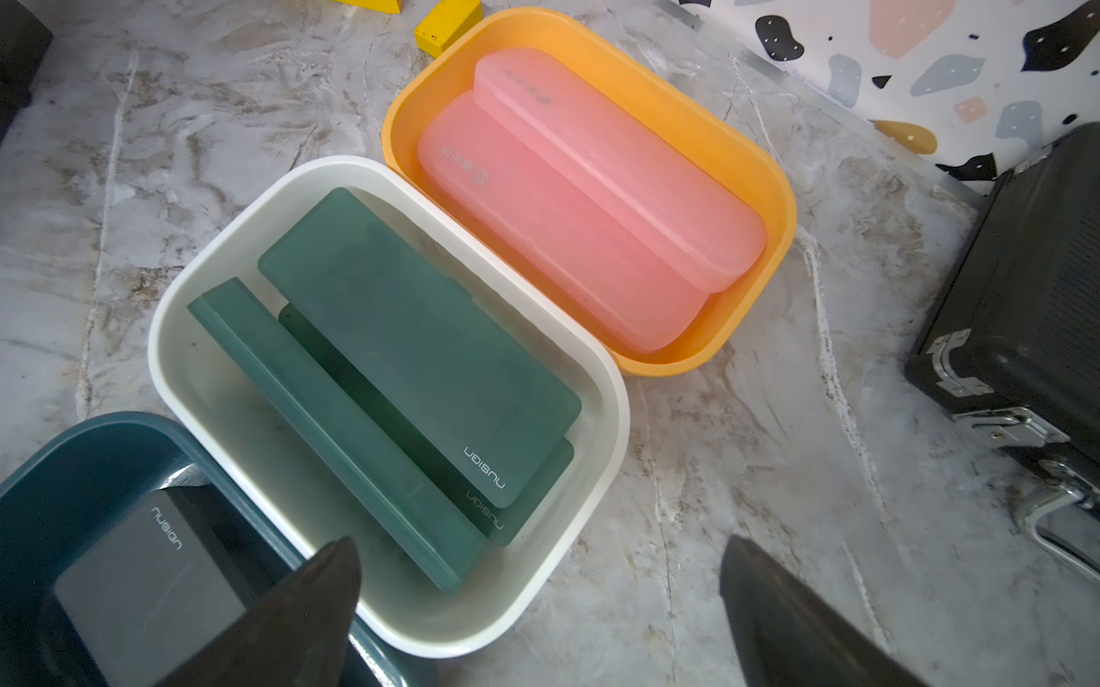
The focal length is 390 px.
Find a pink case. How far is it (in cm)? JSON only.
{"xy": [696, 225], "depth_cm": 22.3}
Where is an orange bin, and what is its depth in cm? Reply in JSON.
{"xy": [727, 156], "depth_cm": 25.1}
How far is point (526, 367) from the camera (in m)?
0.21
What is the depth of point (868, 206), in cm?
30.8
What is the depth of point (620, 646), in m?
0.23
